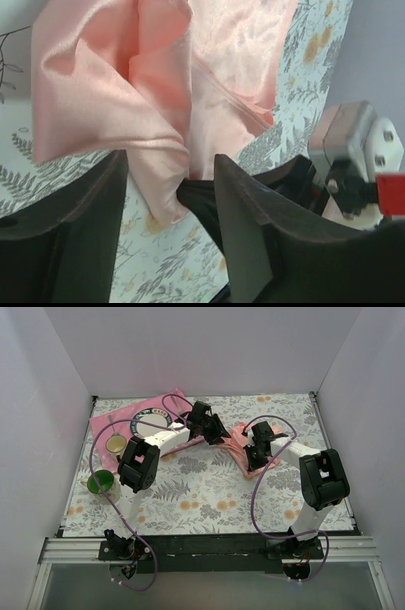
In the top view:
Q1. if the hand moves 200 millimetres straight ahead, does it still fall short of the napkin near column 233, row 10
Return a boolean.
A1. False

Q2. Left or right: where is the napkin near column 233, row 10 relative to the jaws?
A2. Right

